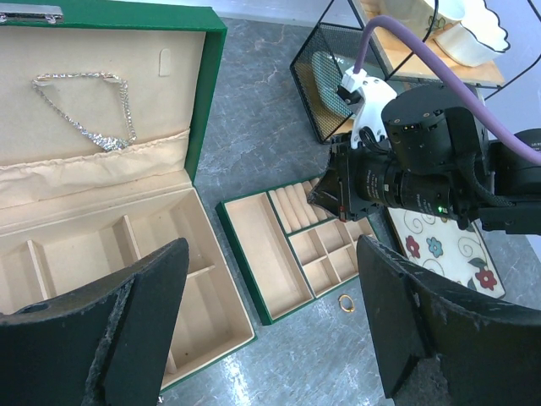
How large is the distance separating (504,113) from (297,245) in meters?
0.627

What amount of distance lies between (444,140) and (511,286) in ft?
1.773

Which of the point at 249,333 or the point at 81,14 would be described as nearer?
the point at 81,14

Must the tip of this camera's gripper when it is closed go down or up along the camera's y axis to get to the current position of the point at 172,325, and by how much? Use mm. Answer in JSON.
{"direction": "down", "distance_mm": 28}

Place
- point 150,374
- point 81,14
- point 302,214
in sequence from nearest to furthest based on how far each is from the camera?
point 150,374
point 81,14
point 302,214

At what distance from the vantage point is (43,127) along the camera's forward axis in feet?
0.765

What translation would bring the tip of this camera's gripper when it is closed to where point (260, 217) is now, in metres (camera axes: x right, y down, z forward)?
(-0.018, -0.001, 0.287)

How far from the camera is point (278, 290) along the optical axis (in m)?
0.410

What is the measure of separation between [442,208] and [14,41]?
325mm

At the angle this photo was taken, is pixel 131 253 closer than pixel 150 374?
No

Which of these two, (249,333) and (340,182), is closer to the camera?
(249,333)

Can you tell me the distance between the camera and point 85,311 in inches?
2.83

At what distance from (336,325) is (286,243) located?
127mm

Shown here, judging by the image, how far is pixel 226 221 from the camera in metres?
0.405

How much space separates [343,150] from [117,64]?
0.223 meters

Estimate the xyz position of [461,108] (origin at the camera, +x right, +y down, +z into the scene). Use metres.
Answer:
(0.133, -0.068, 0.234)

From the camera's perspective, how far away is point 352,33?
0.529m

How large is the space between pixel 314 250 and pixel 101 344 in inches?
15.39

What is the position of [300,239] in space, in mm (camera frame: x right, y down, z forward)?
(34, 48, 450)

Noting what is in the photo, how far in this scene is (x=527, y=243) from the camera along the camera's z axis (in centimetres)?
71.6

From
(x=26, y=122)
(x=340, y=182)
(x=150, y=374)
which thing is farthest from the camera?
(x=340, y=182)

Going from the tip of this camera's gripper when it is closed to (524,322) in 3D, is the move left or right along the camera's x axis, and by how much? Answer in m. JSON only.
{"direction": "right", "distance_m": 0.039}

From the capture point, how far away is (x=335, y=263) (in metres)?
0.460

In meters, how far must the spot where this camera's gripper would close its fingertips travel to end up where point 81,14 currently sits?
0.166

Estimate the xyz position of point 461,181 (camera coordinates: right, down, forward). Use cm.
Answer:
(15.6, -1.9, 27.7)

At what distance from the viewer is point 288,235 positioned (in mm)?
430

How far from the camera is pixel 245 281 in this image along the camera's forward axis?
39.8 cm
